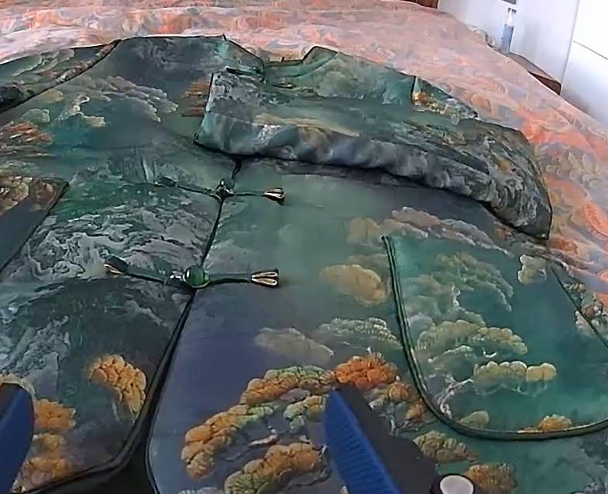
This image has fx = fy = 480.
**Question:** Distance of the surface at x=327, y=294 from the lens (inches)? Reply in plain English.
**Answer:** The surface at x=327, y=294 lies at roughly 9.3 inches from the camera.

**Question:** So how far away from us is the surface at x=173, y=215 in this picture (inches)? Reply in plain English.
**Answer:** The distance between the camera and the surface at x=173, y=215 comes out to 10.9 inches.

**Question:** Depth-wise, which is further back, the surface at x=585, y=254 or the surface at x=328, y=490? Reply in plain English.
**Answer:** Between the surface at x=328, y=490 and the surface at x=585, y=254, the one that lies farther from the camera is the surface at x=585, y=254.

